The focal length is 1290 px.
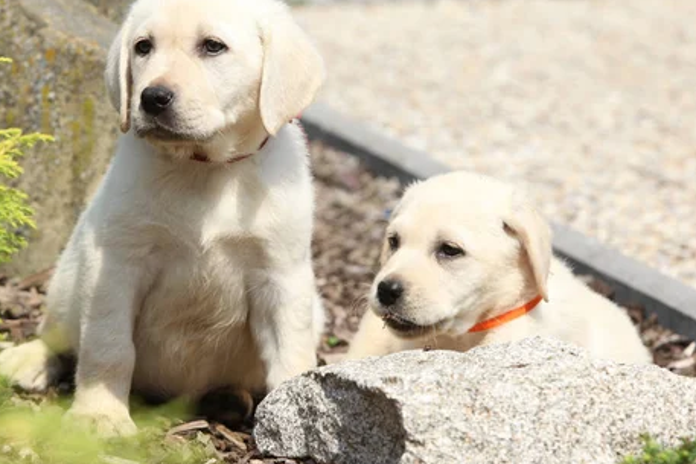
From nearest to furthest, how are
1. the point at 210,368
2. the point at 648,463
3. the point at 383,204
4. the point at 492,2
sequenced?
the point at 648,463 → the point at 210,368 → the point at 383,204 → the point at 492,2

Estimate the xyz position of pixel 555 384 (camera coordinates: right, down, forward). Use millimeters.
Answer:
(559, 411, 3498)

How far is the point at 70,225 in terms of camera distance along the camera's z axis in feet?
18.1

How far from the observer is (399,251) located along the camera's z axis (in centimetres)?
422

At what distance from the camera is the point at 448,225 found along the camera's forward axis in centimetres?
419

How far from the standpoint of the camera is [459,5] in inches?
468

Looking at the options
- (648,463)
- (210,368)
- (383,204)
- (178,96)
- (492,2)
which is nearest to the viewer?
(648,463)

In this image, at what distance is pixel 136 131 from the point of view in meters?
3.84

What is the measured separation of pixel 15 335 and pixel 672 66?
6.46 metres

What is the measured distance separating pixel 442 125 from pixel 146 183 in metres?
4.71

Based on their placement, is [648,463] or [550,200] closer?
[648,463]

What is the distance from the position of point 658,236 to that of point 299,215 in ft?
9.90

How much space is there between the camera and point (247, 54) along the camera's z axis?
154 inches

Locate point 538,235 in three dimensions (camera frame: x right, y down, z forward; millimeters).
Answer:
(624, 10, 4247)

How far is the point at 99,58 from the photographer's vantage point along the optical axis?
5.39 m

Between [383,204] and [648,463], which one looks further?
[383,204]

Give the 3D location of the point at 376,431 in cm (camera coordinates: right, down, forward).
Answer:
(8, 56, 361)

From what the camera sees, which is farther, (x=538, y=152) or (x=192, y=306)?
(x=538, y=152)

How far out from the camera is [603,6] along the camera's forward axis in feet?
38.8

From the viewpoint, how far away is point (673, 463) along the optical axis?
3.09m

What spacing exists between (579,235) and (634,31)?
5.12 metres

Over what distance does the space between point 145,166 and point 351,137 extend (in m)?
3.89

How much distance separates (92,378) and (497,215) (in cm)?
141
